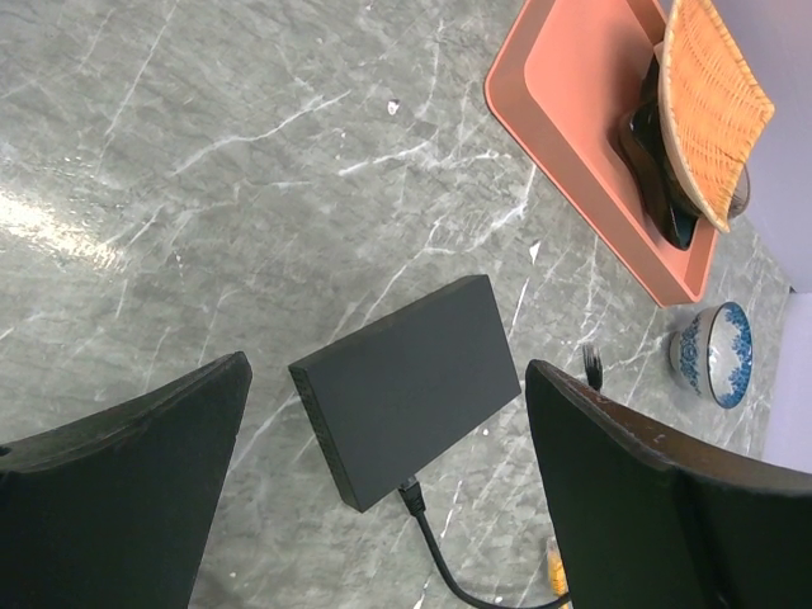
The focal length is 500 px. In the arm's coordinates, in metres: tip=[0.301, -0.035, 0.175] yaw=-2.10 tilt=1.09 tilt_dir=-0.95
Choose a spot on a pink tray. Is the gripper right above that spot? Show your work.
Pink tray: pixel (565, 76)
Going straight down, the gripper lands at: (217, 351)
Gap right in the image ≈ 0.287 m
Gap up in the image ≈ 0.243 m
Image right, in the arm's axes = (cos(yaw), sin(yaw)) = (cos(-2.10), sin(-2.10)) = (-0.505, -0.863)
Image up, in the arm's axes = (-sin(yaw), cos(yaw)) = (0.863, -0.505)
Move = gap right × image right + gap up × image up = 0.287 × (-0.505, -0.863) + 0.243 × (0.863, -0.505) = (0.065, -0.370) m
Goal = tip + move = (0.301, -0.035) + (0.065, -0.370) = (0.366, -0.405) m
Length of the move = √(0.065² + (-0.370)²) = 0.376 m
Lined up (within 0.02 m)? 0.376 ≥ 0.02, so no
